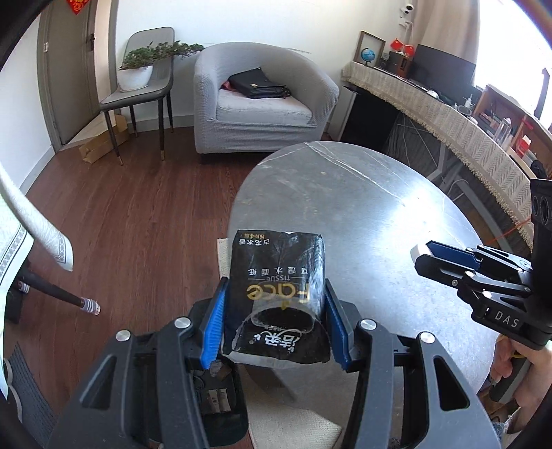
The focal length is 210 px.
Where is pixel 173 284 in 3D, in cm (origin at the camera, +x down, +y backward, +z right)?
(19.5, -66.4, -35.0)

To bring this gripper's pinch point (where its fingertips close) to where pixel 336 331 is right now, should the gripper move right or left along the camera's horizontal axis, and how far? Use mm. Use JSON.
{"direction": "right", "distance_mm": 27}

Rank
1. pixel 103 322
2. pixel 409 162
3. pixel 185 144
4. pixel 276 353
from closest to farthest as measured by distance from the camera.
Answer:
1. pixel 276 353
2. pixel 103 322
3. pixel 185 144
4. pixel 409 162

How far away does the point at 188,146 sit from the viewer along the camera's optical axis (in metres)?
1.22

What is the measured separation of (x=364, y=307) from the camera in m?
0.17

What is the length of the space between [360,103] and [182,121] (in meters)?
1.32

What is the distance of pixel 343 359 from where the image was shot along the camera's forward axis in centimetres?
6.6

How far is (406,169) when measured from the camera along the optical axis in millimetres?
387

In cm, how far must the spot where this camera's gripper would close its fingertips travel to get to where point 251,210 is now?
11.4

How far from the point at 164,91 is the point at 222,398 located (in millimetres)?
1326

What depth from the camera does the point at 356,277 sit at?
0.20 m

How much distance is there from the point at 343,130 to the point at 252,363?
164.2 centimetres

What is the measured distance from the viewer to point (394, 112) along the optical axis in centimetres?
129.8

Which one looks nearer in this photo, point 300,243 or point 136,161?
point 300,243

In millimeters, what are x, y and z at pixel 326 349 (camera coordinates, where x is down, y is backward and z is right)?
(57, -87, 25)

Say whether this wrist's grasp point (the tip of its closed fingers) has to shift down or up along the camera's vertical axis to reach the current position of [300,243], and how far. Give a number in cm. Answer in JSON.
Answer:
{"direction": "up", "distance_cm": 2.7}

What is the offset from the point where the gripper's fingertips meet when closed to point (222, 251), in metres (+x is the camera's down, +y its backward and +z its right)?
(0.050, -0.653, -0.195)

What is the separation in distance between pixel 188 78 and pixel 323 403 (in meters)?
1.65

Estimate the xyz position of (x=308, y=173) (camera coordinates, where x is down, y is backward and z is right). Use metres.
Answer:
(-0.079, -0.292, 0.050)

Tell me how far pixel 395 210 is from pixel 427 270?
170 millimetres

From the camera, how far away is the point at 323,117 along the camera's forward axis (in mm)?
968

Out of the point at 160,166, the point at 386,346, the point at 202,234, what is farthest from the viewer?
the point at 160,166

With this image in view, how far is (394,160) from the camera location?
0.40 m

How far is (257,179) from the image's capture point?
10.36 inches

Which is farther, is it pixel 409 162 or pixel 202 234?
pixel 409 162

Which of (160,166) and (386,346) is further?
(160,166)

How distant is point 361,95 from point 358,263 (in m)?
1.49
